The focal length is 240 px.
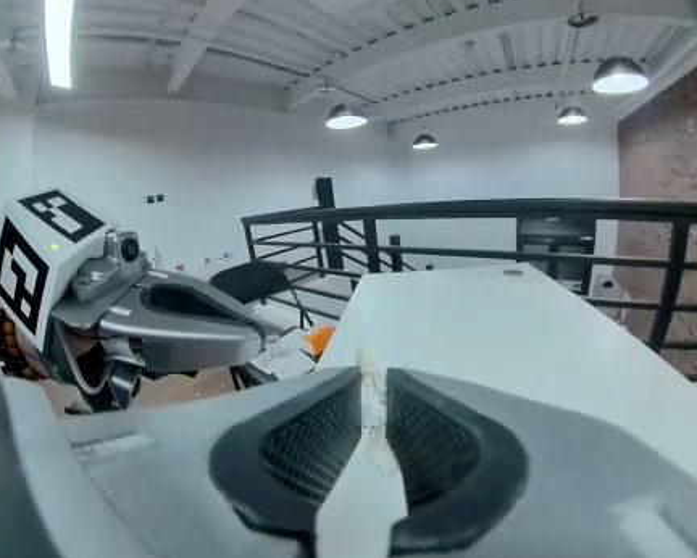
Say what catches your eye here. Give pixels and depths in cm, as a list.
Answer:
- tabletop (534, 334): 40.1 cm

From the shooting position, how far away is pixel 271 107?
308.1cm

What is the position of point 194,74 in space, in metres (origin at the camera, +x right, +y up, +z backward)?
(-2.037, 2.456, -2.180)

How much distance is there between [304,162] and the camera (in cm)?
372.3

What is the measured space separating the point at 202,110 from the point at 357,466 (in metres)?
3.691

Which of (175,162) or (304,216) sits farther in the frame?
(175,162)

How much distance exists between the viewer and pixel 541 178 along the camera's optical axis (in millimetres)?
3959

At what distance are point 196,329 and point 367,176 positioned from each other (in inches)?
206.45

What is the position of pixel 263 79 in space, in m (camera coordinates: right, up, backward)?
(-1.302, 2.794, -2.740)

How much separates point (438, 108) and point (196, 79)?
15.926ft

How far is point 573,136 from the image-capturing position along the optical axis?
323.0 centimetres

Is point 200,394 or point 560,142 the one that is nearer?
point 200,394

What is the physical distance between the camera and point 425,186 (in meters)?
5.519

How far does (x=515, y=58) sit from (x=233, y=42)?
3.856 metres

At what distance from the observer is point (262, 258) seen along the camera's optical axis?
2.267m

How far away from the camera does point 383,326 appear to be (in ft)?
1.777

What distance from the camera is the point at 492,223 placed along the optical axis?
4.751 metres

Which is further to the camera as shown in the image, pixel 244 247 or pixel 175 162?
pixel 244 247
